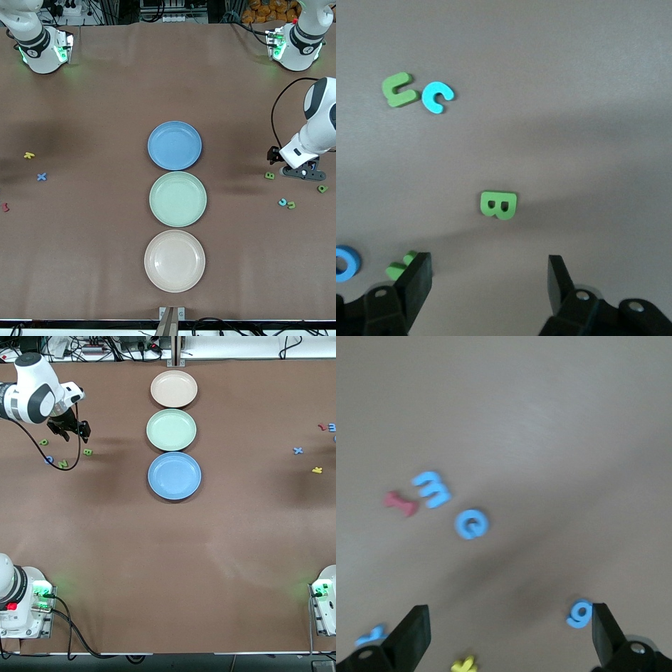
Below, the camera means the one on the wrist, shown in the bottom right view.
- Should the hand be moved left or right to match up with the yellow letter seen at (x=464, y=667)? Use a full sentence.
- The yellow letter seen at (x=464, y=667) is positioned to the gripper's left.
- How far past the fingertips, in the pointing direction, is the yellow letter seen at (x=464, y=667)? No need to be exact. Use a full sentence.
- The yellow letter seen at (x=464, y=667) lies ahead of the gripper tips, along the gripper axis, by 15 cm.
